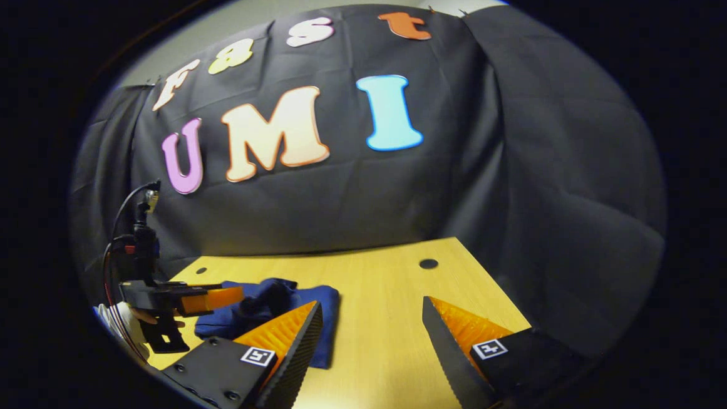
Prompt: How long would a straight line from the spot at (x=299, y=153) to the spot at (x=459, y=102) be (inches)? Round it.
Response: about 22 inches

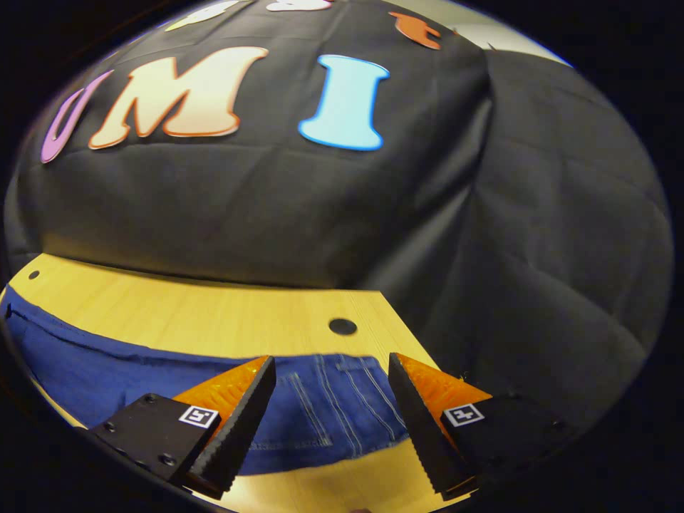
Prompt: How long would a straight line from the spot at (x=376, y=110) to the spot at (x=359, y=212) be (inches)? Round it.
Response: about 10 inches

